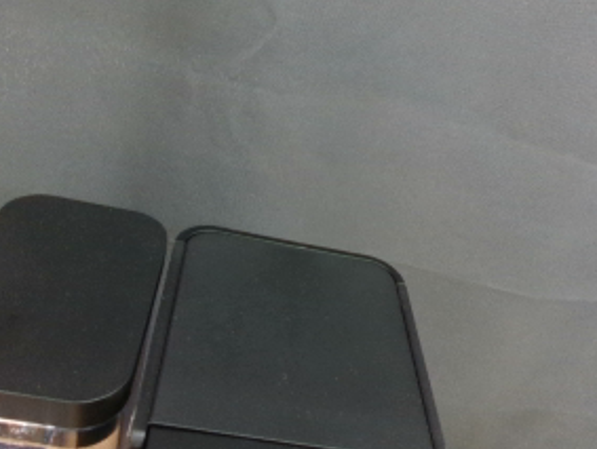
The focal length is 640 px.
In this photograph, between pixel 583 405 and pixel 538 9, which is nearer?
pixel 538 9

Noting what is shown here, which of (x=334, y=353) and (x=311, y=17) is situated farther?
(x=311, y=17)

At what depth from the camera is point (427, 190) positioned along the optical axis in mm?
514

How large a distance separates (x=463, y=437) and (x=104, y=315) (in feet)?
1.61

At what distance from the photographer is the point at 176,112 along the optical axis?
446 mm

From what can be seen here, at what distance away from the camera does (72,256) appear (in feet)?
0.94

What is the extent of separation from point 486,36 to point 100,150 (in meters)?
0.28

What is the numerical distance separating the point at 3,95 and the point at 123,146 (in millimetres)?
82

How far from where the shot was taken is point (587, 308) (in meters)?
0.58

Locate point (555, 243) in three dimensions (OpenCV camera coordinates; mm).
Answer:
(215, 16, 543)

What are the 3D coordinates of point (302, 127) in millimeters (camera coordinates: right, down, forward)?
(3, -69, 461)

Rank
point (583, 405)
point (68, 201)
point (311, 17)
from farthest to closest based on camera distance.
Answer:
point (583, 405)
point (311, 17)
point (68, 201)

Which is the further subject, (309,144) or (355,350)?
(309,144)

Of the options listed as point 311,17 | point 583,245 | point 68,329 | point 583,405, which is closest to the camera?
point 68,329

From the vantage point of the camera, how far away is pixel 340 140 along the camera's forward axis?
1.559ft

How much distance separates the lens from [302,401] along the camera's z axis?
0.26 meters

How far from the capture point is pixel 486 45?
0.46 metres

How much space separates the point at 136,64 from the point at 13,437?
26.8 cm

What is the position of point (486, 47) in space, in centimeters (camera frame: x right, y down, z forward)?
(13.4, -12.6, 46.3)

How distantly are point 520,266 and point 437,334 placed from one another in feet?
0.31

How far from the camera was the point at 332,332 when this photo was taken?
0.956 feet

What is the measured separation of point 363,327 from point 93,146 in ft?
0.85

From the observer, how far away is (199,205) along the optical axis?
1.579 feet
